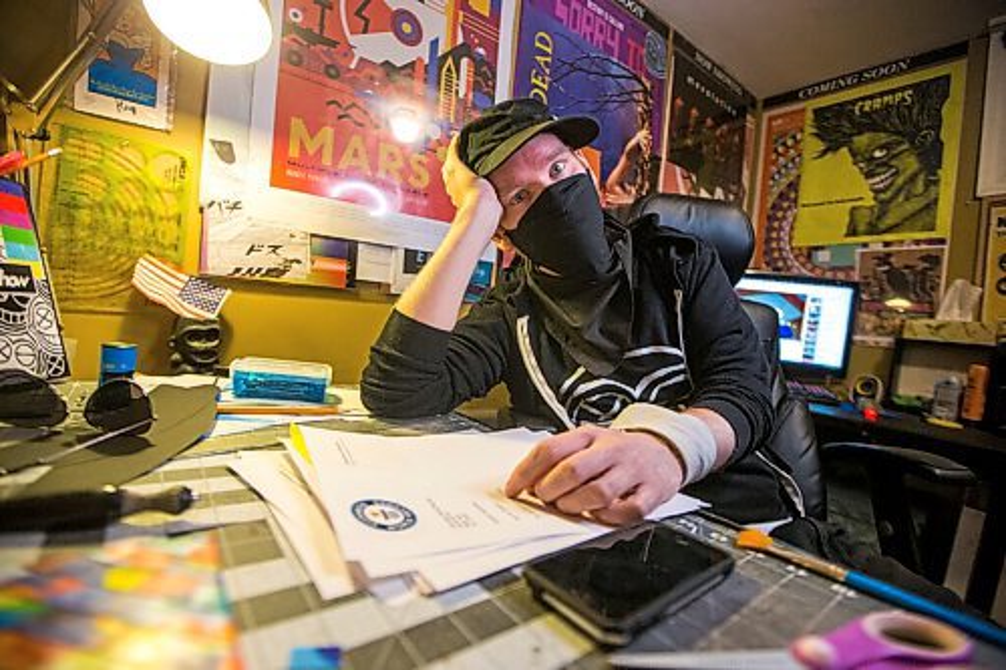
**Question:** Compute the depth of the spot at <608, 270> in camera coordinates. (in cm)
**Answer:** I'd say 84.1 centimeters.

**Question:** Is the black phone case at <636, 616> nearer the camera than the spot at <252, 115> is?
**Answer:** yes

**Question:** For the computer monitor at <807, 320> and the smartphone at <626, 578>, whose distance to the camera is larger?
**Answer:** the computer monitor

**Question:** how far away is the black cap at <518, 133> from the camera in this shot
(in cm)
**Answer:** Looks like 79.6 centimeters.

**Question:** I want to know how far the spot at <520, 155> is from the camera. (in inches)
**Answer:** It's 31.6 inches away.

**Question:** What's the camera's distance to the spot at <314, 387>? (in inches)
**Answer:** Depth: 32.3 inches.

